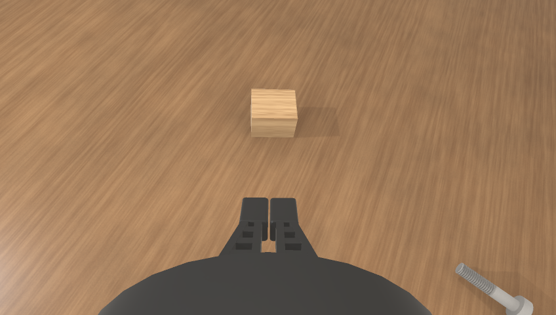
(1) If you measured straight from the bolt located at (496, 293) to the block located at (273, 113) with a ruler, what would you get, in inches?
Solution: 7.2
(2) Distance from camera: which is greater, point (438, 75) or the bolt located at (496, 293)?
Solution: point (438, 75)
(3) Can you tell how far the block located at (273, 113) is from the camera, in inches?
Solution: 9.4
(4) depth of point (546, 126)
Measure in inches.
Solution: 11.5
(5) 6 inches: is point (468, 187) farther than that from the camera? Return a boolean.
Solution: True
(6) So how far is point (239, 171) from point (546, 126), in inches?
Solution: 10.7
